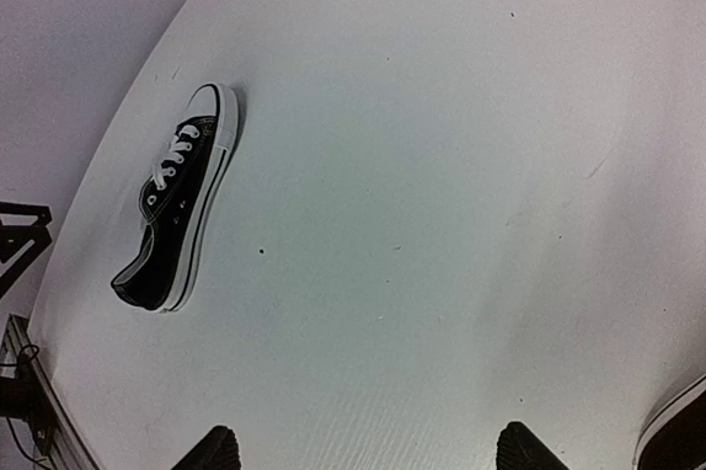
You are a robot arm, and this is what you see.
**Question:** What about the shoe at pixel <176, 197>, within 50 cm of the jaw tips? (yes/no)
**Answer:** yes

**Question:** what's the side-to-side gap from the fingers to the white rubber sole at pixel <225, 133>
Roughly is fine. Reply in plain English.
**Answer:** 15 cm to the left.

**Question:** Where along the depth axis is the white rubber sole at pixel <225, 133>, counting from the camera? Roughly is fine. Reply in plain English.
**Answer:** About 42 cm from the camera.

